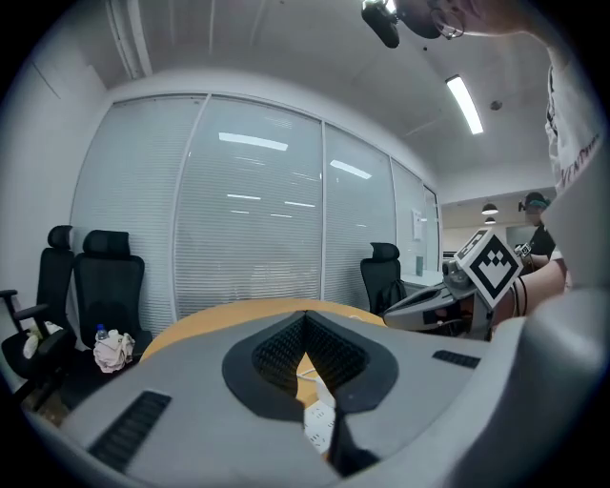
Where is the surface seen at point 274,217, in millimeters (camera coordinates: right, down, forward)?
(-210, -167, 994)

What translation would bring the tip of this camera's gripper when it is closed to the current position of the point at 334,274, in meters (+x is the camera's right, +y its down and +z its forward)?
(0.250, 0.225, 1.079)

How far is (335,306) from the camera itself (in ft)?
2.75

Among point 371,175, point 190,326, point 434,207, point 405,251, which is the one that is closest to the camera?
point 190,326

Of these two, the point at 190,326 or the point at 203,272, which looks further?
the point at 203,272

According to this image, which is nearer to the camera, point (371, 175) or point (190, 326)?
point (190, 326)

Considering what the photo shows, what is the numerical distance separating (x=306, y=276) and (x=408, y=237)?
5.271 feet

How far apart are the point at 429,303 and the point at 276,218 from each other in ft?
3.16

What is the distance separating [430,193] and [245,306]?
3.62m

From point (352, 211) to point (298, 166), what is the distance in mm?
625

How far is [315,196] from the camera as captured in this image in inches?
44.50

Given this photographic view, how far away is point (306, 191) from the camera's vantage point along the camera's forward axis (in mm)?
1101

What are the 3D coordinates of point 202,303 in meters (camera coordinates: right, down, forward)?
(-0.660, 0.407, 0.782)

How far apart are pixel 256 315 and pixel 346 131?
183.4 centimetres

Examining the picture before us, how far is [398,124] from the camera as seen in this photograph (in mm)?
1810

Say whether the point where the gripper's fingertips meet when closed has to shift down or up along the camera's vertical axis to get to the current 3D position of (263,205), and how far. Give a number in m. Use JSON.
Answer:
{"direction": "up", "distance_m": 0.305}

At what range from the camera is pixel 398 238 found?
1620 mm

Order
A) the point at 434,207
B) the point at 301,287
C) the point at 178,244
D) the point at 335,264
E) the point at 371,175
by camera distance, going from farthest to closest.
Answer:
the point at 434,207 > the point at 371,175 > the point at 335,264 > the point at 301,287 > the point at 178,244

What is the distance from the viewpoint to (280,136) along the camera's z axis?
1018 millimetres

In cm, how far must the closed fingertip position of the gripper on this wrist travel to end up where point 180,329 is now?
67.4

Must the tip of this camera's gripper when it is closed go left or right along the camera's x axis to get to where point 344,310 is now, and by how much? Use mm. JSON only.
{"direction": "right", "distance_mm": 229}

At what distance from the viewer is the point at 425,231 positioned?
6.683ft

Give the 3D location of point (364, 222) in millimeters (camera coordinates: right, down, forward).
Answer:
(604, -188, 1356)

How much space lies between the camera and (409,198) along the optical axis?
1799mm

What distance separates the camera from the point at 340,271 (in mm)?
1220

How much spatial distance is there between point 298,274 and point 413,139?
312.5 centimetres
